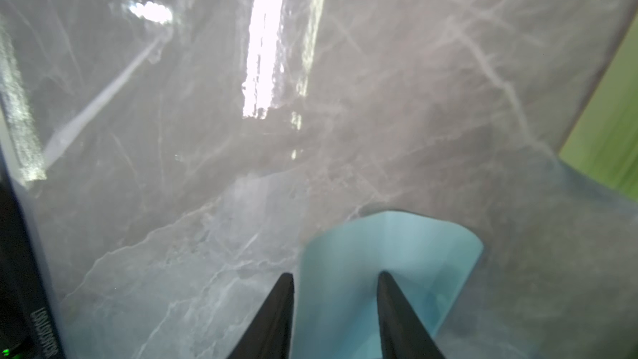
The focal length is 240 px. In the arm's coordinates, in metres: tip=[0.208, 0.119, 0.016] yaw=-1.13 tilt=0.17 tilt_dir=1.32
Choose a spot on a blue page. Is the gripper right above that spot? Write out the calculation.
Blue page: at (391, 254)
Where the gripper would land: (340, 271)
Error right in the picture ≈ 0.020 m
Error up in the picture ≈ 0.012 m
Picture right, in the arm's axes = (cos(yaw), sin(yaw)) = (cos(-1.13), sin(-1.13)) = (0.427, -0.904)
Picture up, in the arm's axes = (-sin(yaw), cos(yaw)) = (0.904, 0.427)
Move = error right * picture right + error up * picture up = 0.020 * (0.427, -0.904) + 0.012 * (0.904, 0.427) = (0.019, -0.013) m
Goal = tip + move = (0.208, 0.119) + (0.019, -0.013) = (0.227, 0.106) m
Distance to move = sqrt(0.019^2 + (-0.013)^2) = 0.023 m
Lined up (within 0.02 m)? 0.023 >= 0.02, so no
